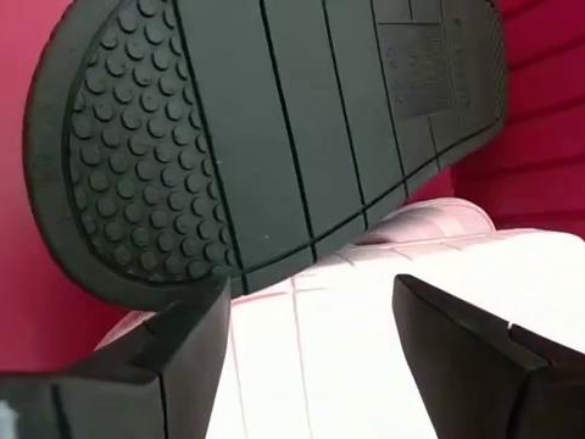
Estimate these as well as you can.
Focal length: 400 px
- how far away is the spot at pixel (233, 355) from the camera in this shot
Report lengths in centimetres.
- 12.3 cm
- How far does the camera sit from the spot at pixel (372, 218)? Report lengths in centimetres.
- 16.0 cm
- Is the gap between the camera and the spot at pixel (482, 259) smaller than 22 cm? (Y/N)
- Y
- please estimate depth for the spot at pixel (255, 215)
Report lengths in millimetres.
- 129 mm
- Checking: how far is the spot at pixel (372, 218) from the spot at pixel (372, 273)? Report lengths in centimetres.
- 2.5 cm
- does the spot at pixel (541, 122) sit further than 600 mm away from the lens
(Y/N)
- N
